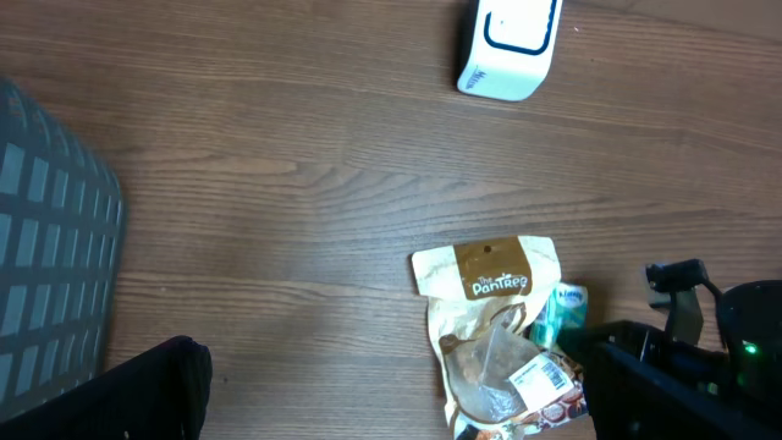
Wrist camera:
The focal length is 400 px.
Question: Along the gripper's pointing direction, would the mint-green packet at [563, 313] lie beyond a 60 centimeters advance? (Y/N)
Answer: N

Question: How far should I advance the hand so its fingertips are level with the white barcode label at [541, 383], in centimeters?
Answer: about 19 centimeters

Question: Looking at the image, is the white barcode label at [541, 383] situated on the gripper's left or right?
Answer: right

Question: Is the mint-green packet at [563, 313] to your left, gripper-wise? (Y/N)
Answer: N

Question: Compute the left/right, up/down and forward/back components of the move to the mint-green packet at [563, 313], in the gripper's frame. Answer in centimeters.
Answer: right by 18 centimeters, down by 20 centimeters and forward by 26 centimeters

